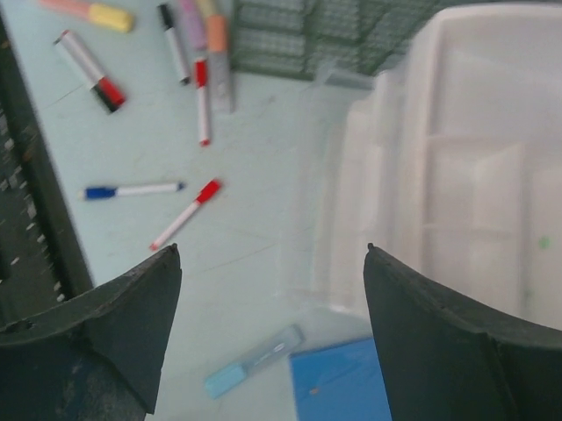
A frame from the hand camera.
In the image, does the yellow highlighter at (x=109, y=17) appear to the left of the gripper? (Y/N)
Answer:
Y
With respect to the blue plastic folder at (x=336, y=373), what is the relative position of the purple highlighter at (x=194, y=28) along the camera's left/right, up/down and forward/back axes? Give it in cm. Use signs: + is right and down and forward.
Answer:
[-16.9, -40.8, +2.9]
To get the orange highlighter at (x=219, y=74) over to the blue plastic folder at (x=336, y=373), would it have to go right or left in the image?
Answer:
right
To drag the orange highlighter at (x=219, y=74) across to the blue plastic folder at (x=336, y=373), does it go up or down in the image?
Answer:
down
